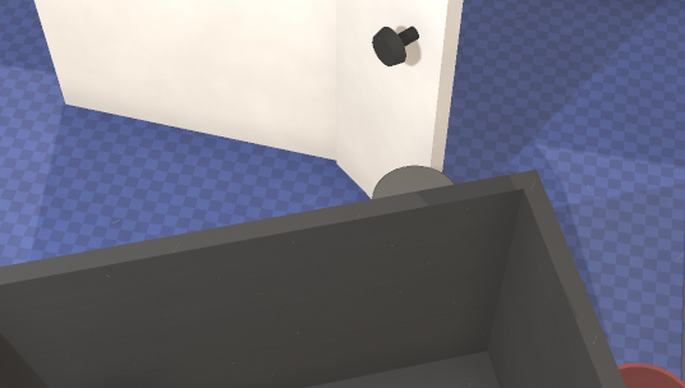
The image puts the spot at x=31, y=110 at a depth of 1052 millimeters.
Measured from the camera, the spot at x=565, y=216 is 980 millimeters away.
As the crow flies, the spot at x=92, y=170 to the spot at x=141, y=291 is 318 millimeters.
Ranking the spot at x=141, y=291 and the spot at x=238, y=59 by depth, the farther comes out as the spot at x=238, y=59.
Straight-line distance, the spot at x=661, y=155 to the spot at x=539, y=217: 357 millimeters.
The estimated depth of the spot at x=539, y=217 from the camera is 709 millimeters.
